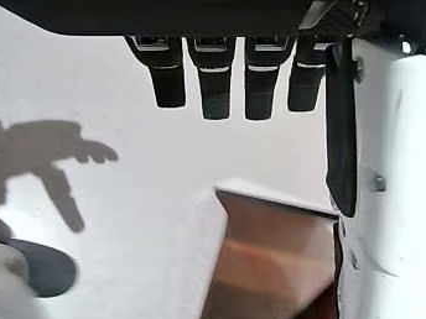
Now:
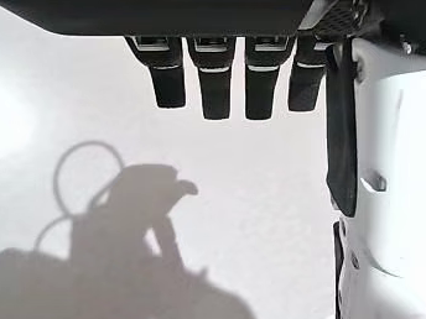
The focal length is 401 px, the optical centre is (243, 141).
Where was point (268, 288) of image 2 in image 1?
[155, 149]
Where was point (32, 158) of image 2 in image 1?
out of view
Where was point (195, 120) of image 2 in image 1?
out of view
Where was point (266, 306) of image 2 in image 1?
[152, 163]
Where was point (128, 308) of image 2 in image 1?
[19, 147]
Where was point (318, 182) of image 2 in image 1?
hidden
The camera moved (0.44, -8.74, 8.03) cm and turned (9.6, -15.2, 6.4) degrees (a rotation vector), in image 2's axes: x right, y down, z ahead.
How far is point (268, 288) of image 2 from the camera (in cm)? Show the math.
Same point in image 1: (155, 149)
Lens distortion: small
With the camera's turn undone = (155, 149) rotated by (-9.6, 15.2, -6.4) degrees = (267, 220)
Shift in y = 220 - 288 = -68 px
Pixels from centre = 220 - 141 = 79 px
Depth = (focal length * move down - pixels from centre * move ahead) / shift = (401 * (-8.74) - 79 * 8.03) / (-68) = (-3504.74 - 634.37) / (-68) = -4139.11 / (-68) = 60.9 cm
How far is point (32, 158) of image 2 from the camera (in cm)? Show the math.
Same point in image 1: out of view, so can't triangulate
Estimated depth ~ 56.2 cm
